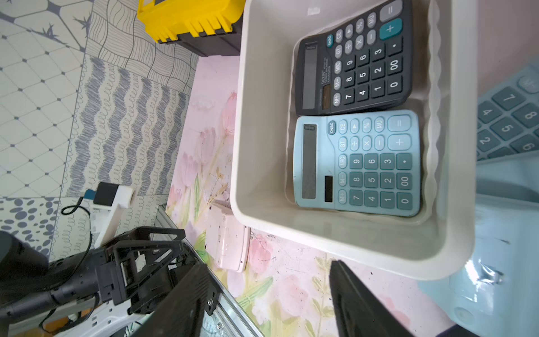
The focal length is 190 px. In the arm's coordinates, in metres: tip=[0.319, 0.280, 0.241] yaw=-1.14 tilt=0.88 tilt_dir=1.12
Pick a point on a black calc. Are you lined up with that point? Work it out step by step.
Black calc: at (356, 61)
Going straight down, the gripper lands at: (327, 243)
Gap right in the image ≈ 0.018 m
Gap up in the image ≈ 0.201 m
Image right, in the arm's axes = (cos(yaw), sin(yaw)) = (cos(-1.14), sin(-1.14)) = (0.418, -0.909)
Image up, in the arm's axes = (-sin(yaw), cos(yaw)) = (0.909, 0.418)
Move = gap right × image right + gap up × image up = 0.018 × (0.418, -0.909) + 0.201 × (0.909, 0.418) = (0.190, 0.068) m
New position = tip + move = (0.319, 0.280) + (0.190, 0.068) = (0.509, 0.348) m
Distance to move = √(0.190² + 0.068²) = 0.202 m
Lined up (within 0.02 m)? 0.202 ≥ 0.02, so no
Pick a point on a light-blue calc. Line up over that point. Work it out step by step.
Light-blue calc: at (358, 163)
Going straight down, the gripper lands at: (327, 243)
Gap right in the image ≈ 0.010 m
Gap up in the image ≈ 0.078 m
Image right, in the arm's axes = (cos(yaw), sin(yaw)) = (cos(-1.14), sin(-1.14)) = (0.418, -0.909)
Image up, in the arm's axes = (-sin(yaw), cos(yaw)) = (0.909, 0.418)
Move = gap right × image right + gap up × image up = 0.010 × (0.418, -0.909) + 0.078 × (0.909, 0.418) = (0.075, 0.024) m
New position = tip + move = (0.319, 0.280) + (0.075, 0.024) = (0.394, 0.304) m
Distance to move = √(0.075² + 0.024²) = 0.079 m
Lined up already (within 0.02 m)? 0.079 ≥ 0.02, so no
